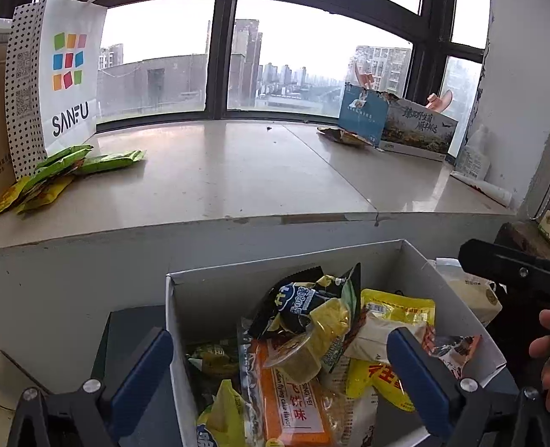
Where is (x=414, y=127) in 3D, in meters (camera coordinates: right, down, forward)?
(0.385, -0.281, 0.623)

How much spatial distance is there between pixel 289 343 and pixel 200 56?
774mm

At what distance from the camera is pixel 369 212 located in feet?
1.118

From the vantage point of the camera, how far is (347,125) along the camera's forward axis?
0.768m

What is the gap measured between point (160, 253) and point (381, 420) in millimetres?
320

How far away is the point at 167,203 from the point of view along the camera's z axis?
11.98 inches

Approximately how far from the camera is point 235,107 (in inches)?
29.95

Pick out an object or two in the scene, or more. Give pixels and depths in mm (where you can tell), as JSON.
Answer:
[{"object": "white box", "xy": [210, 283], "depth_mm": 239}, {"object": "yellow jelly cup", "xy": [301, 357], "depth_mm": 184}, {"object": "stone windowsill", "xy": [223, 173], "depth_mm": 391}, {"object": "SANFU paper bag", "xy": [58, 75]}, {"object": "orange cake pack", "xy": [291, 410], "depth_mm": 157}, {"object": "black potato-stick bag", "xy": [308, 304], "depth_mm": 207}]

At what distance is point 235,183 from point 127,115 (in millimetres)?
576

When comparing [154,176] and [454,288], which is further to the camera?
[154,176]

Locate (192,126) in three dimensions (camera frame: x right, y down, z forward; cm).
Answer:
(-21.9, -26.2, 63.9)

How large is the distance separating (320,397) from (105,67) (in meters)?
0.906

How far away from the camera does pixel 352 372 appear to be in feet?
0.642

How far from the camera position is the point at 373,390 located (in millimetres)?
192

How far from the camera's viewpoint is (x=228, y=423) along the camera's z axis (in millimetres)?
139

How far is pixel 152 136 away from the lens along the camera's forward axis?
556 mm

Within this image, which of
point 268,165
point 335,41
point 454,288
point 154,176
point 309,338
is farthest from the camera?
point 335,41
